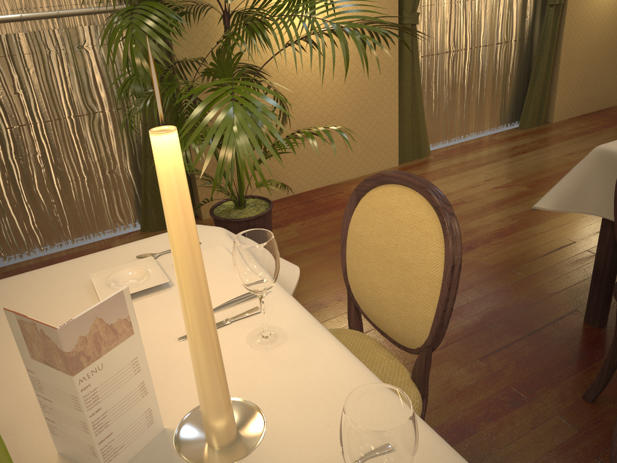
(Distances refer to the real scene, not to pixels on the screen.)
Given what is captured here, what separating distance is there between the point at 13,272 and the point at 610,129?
4.80 m

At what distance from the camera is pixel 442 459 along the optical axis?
784mm

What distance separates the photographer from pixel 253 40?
2.33 m

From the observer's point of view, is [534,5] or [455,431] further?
[534,5]

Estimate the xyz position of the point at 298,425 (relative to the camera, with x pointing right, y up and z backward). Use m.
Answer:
(-0.02, -0.31, -0.86)

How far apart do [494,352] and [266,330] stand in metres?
1.39

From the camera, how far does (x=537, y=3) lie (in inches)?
184

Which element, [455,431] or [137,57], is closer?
[455,431]

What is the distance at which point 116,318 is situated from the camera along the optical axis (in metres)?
0.75

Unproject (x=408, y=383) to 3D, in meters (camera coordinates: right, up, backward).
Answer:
(0.25, -0.38, -1.35)

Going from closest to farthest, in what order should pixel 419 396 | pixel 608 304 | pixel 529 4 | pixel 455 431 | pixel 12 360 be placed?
pixel 12 360 → pixel 419 396 → pixel 455 431 → pixel 608 304 → pixel 529 4

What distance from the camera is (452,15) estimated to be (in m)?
4.26

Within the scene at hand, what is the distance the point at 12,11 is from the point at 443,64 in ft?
10.2

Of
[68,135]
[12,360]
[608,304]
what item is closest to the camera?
[12,360]

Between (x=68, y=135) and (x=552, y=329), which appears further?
(x=68, y=135)

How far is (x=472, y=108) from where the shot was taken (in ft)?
15.4

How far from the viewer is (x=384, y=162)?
4.18 m

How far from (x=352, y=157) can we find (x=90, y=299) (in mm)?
2957

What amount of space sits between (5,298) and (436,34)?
12.6 feet

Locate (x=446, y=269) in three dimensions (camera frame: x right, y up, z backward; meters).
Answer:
(0.31, -0.08, -1.18)

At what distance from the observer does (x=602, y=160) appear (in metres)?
1.99

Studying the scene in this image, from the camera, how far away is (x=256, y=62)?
3.38m

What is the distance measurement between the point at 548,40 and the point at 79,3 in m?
3.81
